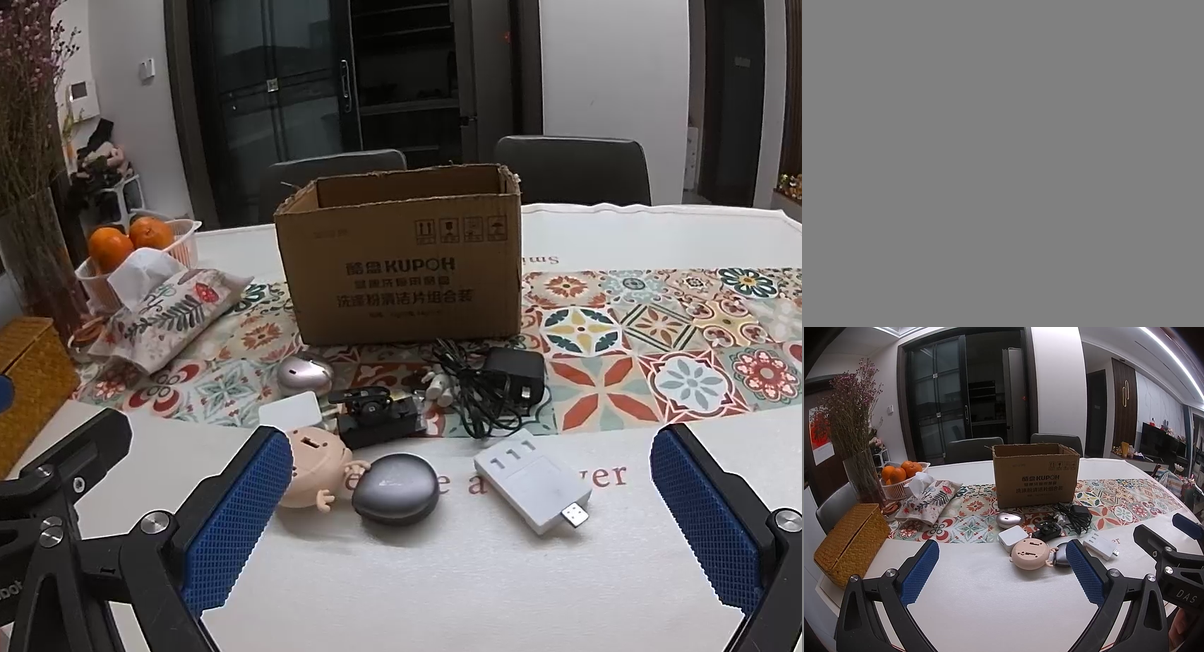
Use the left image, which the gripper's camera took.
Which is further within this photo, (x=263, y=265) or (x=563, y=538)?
(x=263, y=265)

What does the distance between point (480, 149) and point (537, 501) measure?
1716mm

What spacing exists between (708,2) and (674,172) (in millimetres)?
2484

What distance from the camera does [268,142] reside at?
1726 millimetres

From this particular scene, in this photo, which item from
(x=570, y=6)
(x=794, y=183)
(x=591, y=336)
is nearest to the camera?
(x=591, y=336)

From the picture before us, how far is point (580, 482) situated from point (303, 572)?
0.628 ft

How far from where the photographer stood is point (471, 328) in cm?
42.7

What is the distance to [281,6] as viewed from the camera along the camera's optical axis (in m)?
1.391

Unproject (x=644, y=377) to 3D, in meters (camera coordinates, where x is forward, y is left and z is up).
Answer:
(0.348, -0.218, -0.050)

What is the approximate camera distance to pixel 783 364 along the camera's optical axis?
311mm

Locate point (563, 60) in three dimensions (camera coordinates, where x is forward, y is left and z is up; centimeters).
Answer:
(125.1, -54.5, 94.2)

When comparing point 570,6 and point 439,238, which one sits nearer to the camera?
point 439,238

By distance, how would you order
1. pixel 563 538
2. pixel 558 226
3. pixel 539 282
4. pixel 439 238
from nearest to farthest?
pixel 563 538
pixel 439 238
pixel 539 282
pixel 558 226

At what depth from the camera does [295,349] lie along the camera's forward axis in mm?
471

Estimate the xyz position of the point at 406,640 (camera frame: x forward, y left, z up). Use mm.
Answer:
(202, 5, -180)

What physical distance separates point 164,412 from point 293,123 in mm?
1586

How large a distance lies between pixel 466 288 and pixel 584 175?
0.665 meters

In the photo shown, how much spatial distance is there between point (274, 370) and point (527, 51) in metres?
1.418

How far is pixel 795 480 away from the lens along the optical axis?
21.2 centimetres

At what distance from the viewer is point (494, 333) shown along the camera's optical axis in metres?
0.427

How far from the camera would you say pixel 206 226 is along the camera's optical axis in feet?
6.210

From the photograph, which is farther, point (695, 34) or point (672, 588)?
point (695, 34)

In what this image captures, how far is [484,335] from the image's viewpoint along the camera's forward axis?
0.431m
